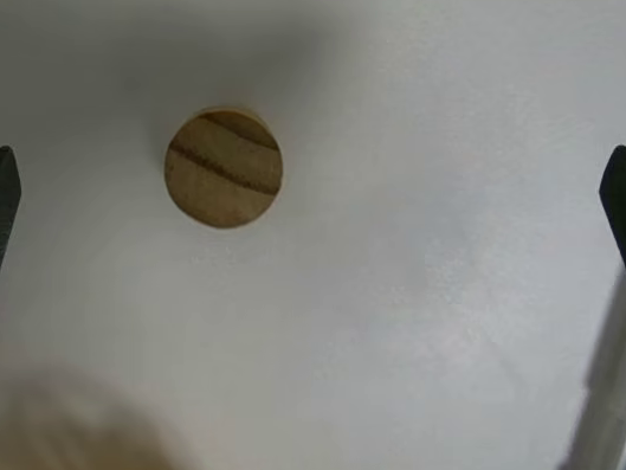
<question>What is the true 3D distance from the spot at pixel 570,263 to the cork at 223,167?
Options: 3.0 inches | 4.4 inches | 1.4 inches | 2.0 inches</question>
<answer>4.4 inches</answer>
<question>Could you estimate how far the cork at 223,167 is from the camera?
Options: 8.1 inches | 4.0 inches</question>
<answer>8.1 inches</answer>
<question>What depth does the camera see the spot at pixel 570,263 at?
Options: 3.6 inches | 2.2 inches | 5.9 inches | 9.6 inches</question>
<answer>9.6 inches</answer>
